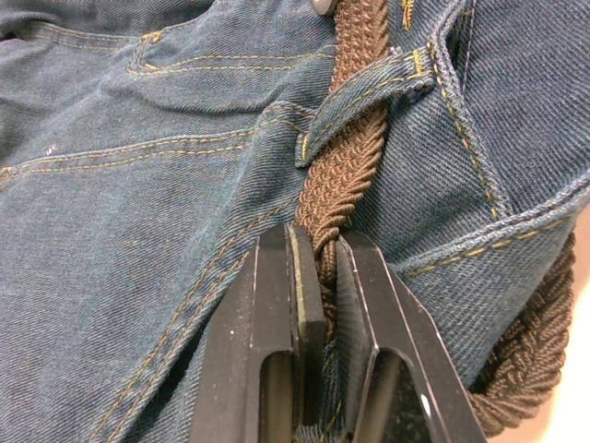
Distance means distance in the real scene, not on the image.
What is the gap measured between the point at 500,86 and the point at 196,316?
9.9 centimetres

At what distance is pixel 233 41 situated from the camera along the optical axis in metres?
0.15

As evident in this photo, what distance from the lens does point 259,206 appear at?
0.354ft

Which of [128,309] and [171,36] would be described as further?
[171,36]

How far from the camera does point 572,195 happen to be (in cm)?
7.4

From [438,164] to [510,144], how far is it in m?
0.02

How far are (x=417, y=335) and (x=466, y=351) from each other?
0.03 meters

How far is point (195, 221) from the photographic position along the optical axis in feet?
0.41

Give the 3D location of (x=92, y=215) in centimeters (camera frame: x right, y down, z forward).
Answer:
(-8.2, -0.2, 14.7)

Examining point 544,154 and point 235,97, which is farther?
point 235,97

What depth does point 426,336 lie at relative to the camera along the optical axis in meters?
0.06

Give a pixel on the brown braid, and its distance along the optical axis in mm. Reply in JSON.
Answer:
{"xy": [346, 158], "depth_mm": 107}

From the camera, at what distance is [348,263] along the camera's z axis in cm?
8.4

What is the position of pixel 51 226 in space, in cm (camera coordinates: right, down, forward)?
(-10.4, 0.3, 15.3)

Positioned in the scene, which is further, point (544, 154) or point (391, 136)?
point (391, 136)

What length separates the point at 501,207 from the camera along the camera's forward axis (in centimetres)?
7.8

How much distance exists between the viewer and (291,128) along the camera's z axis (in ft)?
0.38

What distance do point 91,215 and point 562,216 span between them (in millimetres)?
157
